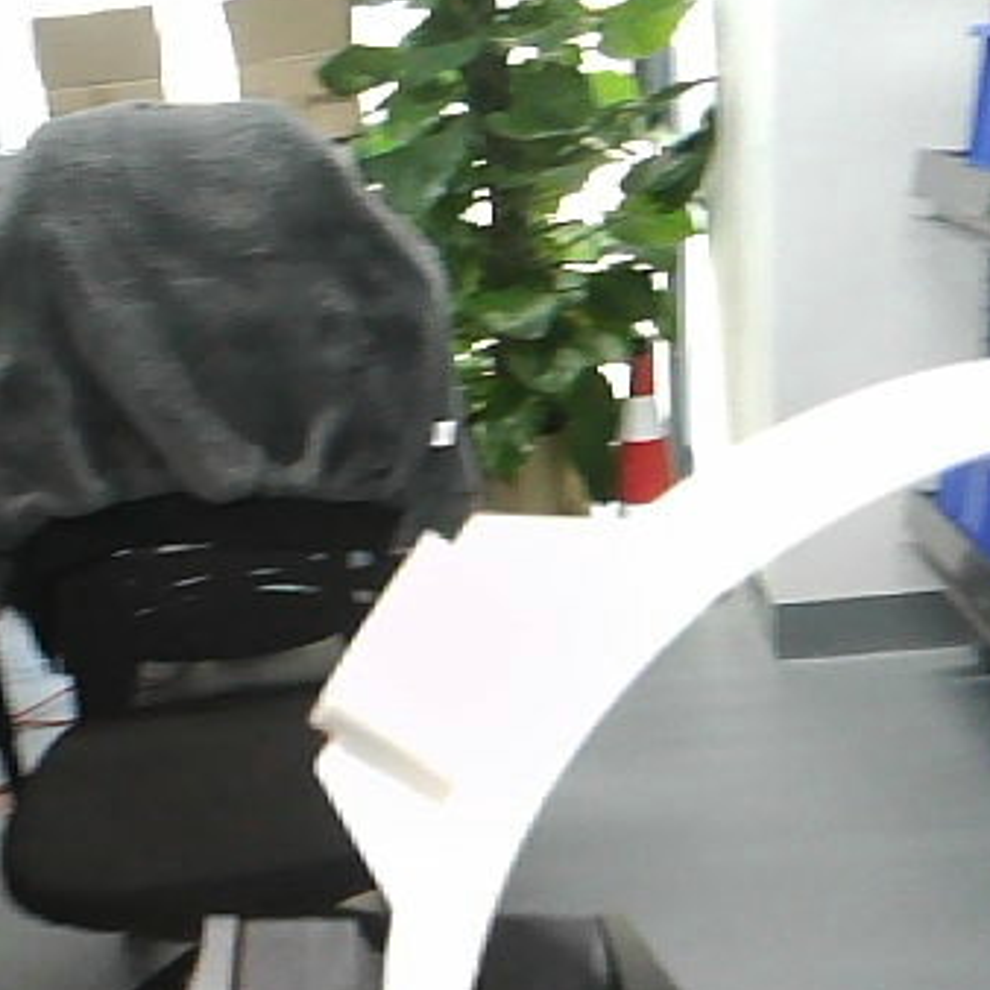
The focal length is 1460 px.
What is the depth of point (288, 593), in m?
1.851
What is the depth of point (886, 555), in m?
2.471
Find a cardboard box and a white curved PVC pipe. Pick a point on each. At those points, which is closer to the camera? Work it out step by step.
Cardboard box: pixel (101, 48), depth ≈ 285.9 cm
White curved PVC pipe: pixel (511, 634), depth ≈ 10.7 cm
Comparison: 10.7 < 285.9
Closer: white curved PVC pipe
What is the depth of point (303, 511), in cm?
183.2
